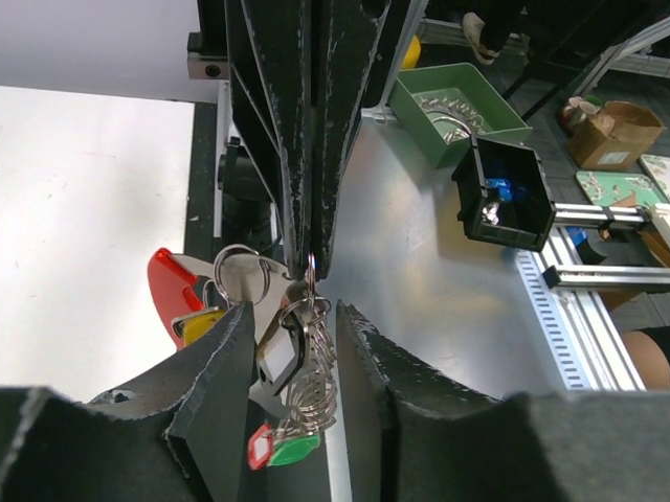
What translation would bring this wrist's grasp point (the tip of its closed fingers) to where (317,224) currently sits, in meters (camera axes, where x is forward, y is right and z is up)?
(-0.010, 0.007, 0.028)

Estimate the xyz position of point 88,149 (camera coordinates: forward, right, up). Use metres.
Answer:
(0.644, -0.364, 0.151)

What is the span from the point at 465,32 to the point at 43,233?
228.7 cm

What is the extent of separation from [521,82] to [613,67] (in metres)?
1.255

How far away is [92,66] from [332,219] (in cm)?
76.5

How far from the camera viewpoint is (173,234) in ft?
1.967

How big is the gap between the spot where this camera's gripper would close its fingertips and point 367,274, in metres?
0.501

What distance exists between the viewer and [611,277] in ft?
2.404

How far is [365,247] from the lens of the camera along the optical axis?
67.2 cm

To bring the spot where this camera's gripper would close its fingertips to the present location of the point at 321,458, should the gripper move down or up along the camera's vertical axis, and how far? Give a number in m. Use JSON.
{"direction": "down", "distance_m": 0.204}

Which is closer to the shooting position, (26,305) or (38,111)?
(26,305)

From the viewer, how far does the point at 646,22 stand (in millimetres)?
1575

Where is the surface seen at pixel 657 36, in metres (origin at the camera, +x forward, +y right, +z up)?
(2.516, 1.703, 1.137)

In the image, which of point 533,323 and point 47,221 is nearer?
point 47,221

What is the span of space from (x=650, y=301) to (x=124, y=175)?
6.909ft

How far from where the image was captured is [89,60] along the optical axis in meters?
0.710

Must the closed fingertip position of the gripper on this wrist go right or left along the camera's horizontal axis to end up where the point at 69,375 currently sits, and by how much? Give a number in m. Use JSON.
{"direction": "left", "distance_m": 0.274}

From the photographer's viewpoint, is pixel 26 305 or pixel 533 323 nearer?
pixel 26 305

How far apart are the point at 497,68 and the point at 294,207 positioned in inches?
105.12

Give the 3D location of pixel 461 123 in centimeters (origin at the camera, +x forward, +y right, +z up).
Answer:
(87.5, 23.6, 23.9)

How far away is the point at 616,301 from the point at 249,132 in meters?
1.679

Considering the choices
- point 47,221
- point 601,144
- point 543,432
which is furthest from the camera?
point 601,144

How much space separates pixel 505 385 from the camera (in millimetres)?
600

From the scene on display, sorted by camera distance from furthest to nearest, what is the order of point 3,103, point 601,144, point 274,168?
point 601,144 > point 3,103 > point 274,168

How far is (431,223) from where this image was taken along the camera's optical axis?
2.401 feet

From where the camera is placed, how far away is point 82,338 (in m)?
0.492

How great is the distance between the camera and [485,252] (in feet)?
2.379
